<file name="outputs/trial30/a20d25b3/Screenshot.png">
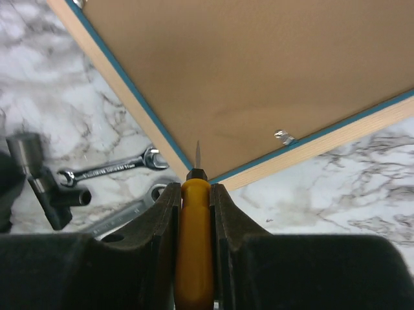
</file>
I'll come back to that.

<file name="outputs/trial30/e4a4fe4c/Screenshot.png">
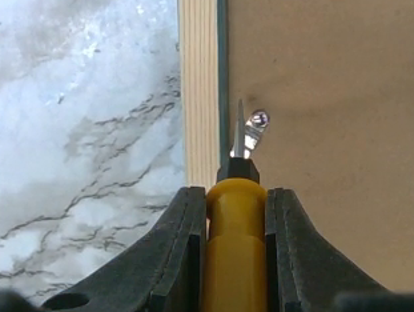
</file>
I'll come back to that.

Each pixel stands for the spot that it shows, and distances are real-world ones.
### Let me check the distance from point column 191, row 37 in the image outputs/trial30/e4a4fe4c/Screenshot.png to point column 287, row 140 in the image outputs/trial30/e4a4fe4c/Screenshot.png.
58 mm

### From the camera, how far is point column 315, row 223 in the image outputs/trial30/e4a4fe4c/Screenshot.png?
224 mm

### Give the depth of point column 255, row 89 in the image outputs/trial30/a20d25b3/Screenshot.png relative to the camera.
207 mm

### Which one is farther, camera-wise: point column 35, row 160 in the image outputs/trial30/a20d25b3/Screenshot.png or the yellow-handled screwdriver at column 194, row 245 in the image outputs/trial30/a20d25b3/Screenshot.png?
Point column 35, row 160 in the image outputs/trial30/a20d25b3/Screenshot.png

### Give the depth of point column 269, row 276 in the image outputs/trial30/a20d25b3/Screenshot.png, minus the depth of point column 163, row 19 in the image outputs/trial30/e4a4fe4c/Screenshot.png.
-178 mm

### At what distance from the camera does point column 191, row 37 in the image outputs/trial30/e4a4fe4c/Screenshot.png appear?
199 mm

